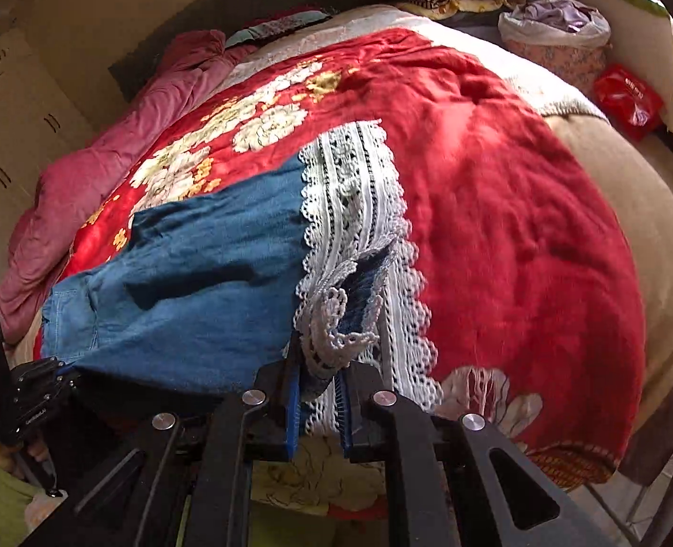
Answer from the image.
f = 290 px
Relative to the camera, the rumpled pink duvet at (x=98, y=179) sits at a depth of 530mm.
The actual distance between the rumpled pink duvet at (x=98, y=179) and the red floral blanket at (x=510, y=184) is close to 831mm.
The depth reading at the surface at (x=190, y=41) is 1122mm.
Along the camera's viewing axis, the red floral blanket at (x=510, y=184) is 169mm out.
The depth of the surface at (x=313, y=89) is 379mm.
